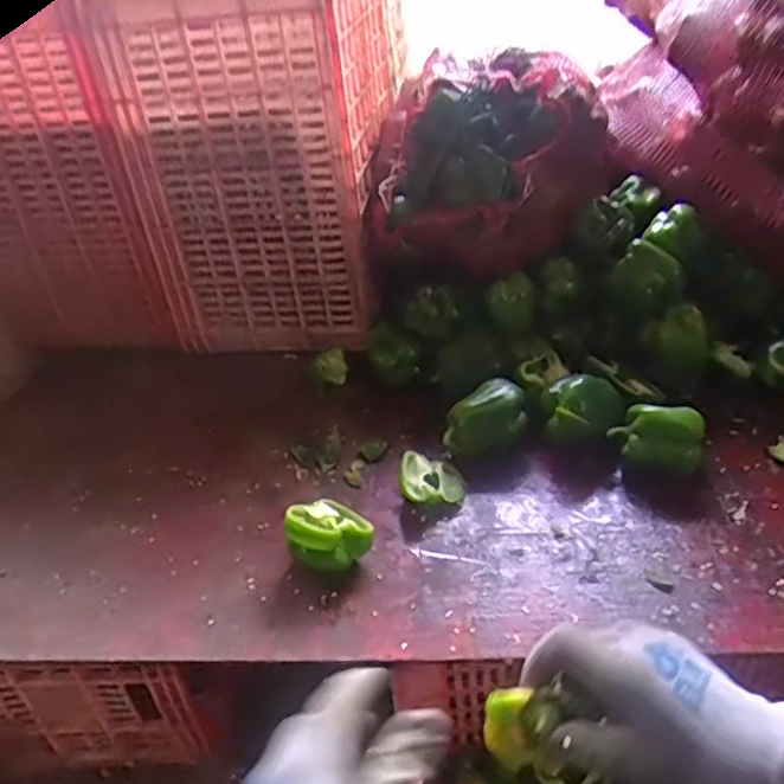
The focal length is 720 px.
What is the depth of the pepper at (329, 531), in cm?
72.5
